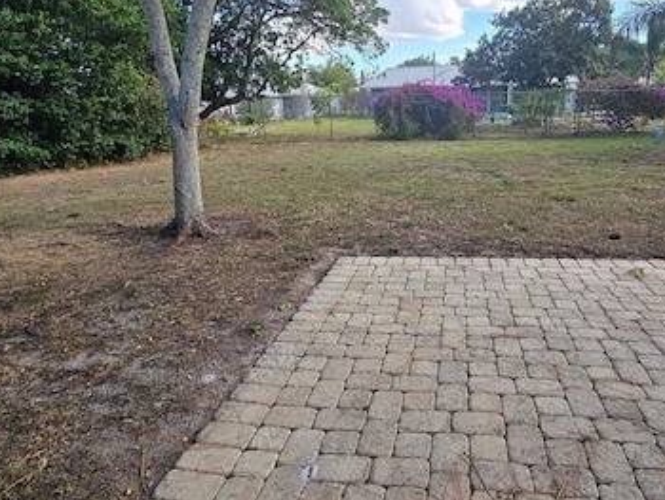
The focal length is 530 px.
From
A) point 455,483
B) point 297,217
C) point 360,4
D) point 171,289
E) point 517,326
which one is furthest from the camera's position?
point 360,4

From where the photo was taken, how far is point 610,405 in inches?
86.2

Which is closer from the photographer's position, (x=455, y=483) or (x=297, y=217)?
(x=455, y=483)

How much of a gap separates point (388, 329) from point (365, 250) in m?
1.68

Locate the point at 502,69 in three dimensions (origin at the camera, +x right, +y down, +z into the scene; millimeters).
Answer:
(12043, -12752, 35248)

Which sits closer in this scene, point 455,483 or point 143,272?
point 455,483

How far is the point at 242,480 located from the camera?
6.45ft

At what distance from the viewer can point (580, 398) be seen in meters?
2.27

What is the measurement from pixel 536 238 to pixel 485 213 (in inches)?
44.3

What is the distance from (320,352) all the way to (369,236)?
7.75 ft

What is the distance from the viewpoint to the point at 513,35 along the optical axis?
113 ft

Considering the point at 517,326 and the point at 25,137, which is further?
the point at 25,137

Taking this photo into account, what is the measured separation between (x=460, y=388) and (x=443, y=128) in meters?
15.1

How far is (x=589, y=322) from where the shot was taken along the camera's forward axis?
300 cm

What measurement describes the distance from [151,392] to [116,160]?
35.3 feet

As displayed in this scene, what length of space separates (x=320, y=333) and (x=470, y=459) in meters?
1.32

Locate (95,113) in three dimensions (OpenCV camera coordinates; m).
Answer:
(-4.71, -2.83, 11.31)

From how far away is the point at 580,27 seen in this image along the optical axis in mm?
31166

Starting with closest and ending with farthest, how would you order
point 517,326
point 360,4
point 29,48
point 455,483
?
point 455,483, point 517,326, point 29,48, point 360,4

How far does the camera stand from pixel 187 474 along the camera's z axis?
6.66 ft

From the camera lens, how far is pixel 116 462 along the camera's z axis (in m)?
2.13

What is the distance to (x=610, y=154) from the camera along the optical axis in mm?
10798

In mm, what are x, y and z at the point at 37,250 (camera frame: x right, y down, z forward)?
(-2540, -34, 5082)
